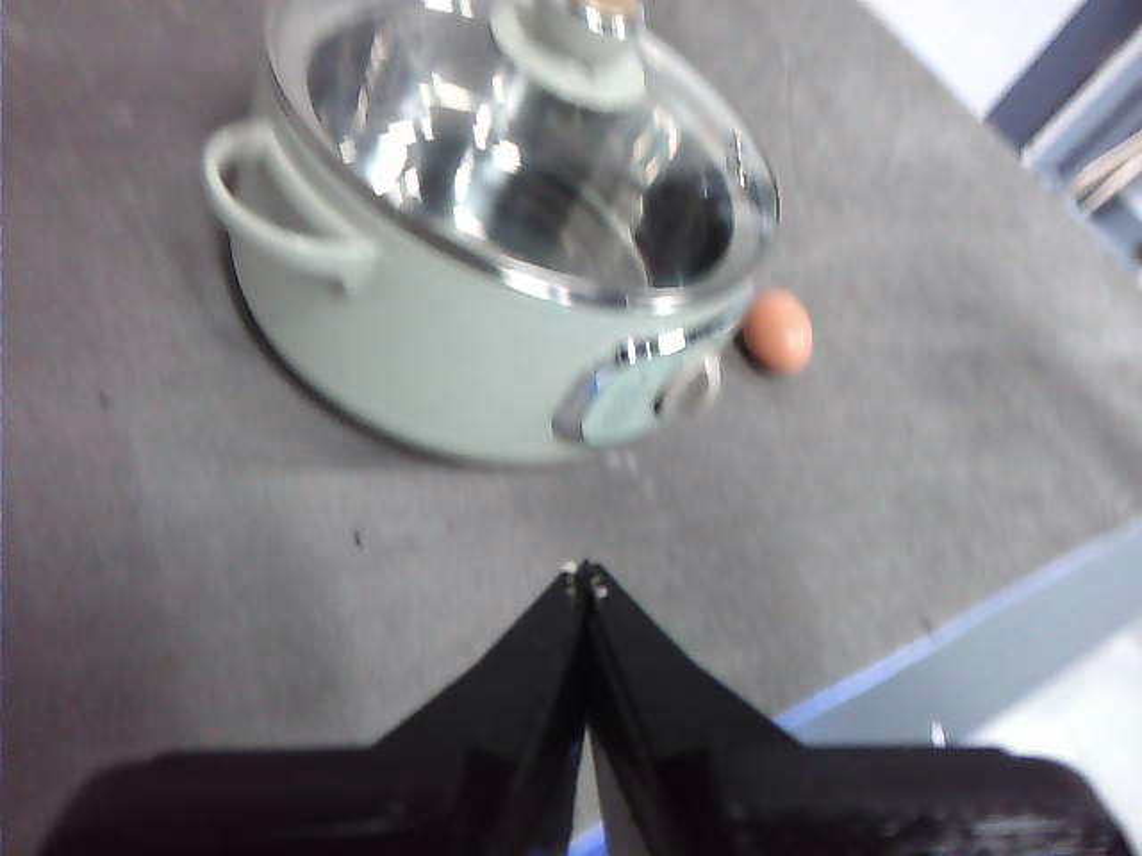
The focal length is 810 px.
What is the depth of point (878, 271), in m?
0.675
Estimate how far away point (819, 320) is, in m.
0.603
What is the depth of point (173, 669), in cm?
30.2
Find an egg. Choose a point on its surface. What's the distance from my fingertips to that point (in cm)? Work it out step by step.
Where the fingertips would meet: at (583, 592), depth ≈ 13.3 cm
Egg: at (778, 329), depth ≈ 53.2 cm
Forward = object depth − fingertip depth = 53.2 − 13.3 = 39.9 cm
Right of the fingertips ≈ 12.8 cm
Down from the fingertips ≈ -9.3 cm
Straight-line distance = √(forward² + right² + down²) = √(39.9² + 12.8² + (-9.3)²) = 42.9 cm
